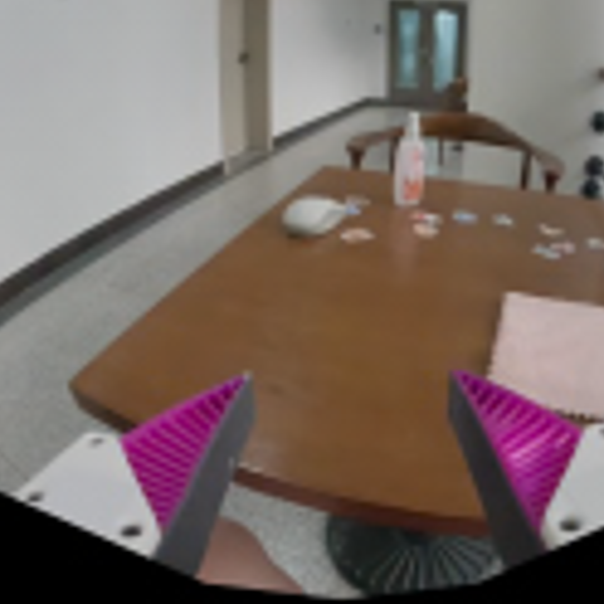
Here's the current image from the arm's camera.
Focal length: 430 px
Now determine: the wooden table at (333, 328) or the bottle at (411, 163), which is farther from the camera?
the bottle
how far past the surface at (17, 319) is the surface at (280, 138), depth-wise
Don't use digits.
two hundred fifty-six centimetres
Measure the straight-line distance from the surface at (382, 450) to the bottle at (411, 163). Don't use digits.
forty-eight centimetres
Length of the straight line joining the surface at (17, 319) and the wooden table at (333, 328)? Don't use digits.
one hundred seventy-six centimetres
